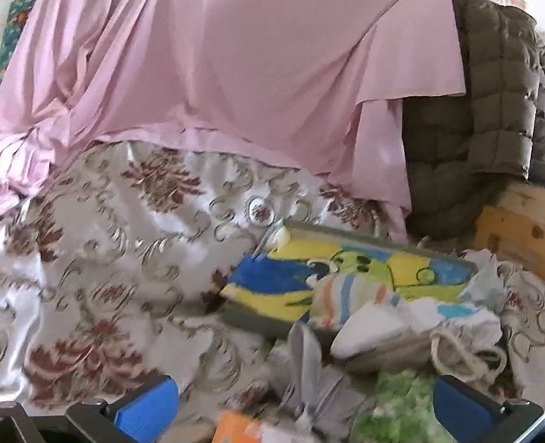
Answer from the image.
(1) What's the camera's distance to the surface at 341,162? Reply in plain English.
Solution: It's about 101.9 cm away.
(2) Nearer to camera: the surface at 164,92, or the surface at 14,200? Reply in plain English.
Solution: It's the surface at 14,200.
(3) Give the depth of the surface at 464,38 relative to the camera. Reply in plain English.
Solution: 78.4 cm from the camera.
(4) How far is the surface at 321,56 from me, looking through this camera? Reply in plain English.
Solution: Roughly 106.9 cm from the viewpoint.
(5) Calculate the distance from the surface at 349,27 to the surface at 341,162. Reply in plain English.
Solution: Best guess: 43.5 cm.
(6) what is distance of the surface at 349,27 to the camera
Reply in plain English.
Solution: That's 106.6 cm.
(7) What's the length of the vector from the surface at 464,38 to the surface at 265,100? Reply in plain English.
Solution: Just about 54.7 cm.
